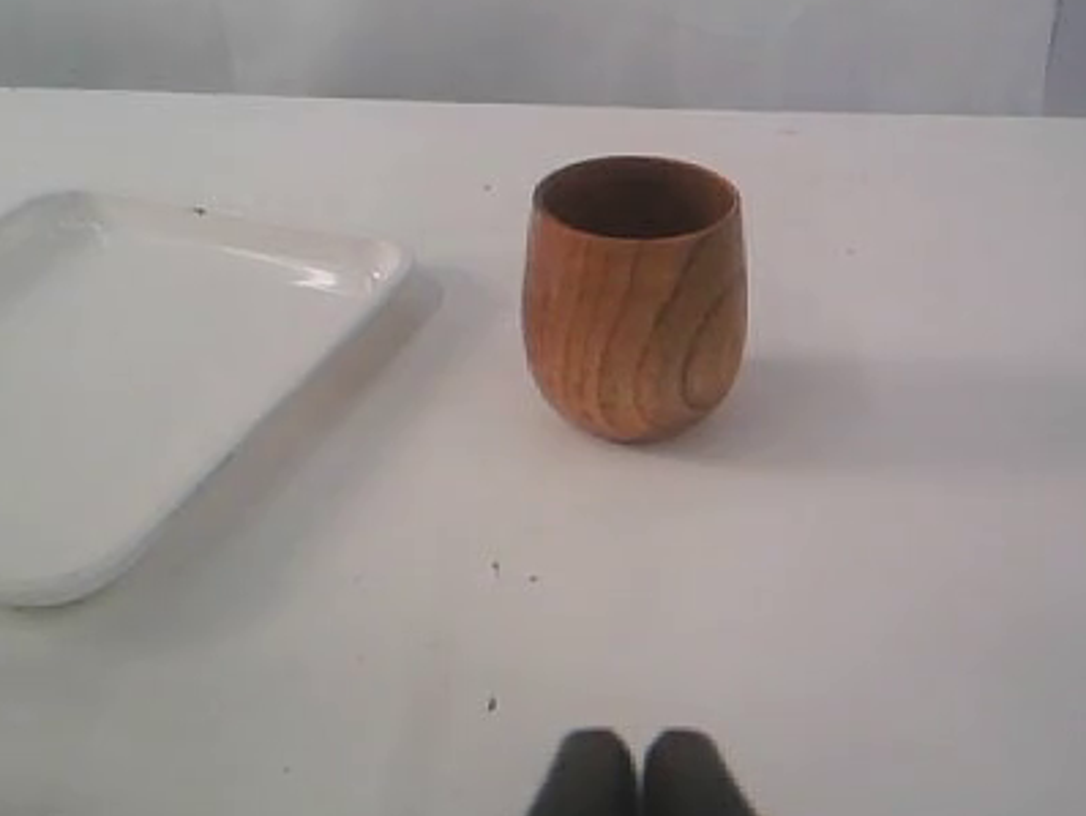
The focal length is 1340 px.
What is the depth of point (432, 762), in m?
0.341
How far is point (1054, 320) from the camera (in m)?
0.541
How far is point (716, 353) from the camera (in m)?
0.438
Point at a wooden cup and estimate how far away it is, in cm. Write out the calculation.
Location: (634, 298)
Edge pixels: (635, 156), (635, 443)
Apparent size = 443 - 156 = 287 px
Real size ≈ 9.7 cm
Distance = focal length * real size / apparent size = 1340 * 9.7 / 287 = 45.3 cm
